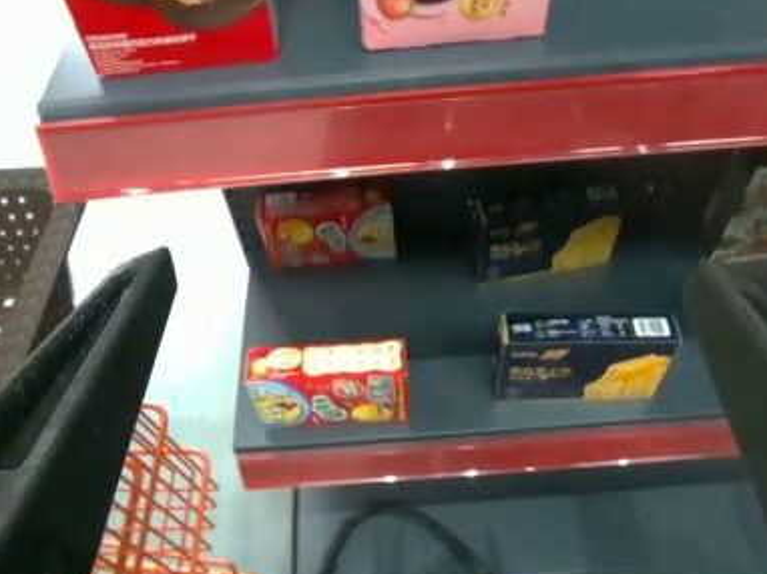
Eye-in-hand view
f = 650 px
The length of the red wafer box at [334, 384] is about 15.9 cm.
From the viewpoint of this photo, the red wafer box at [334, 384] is 64.4 cm away.
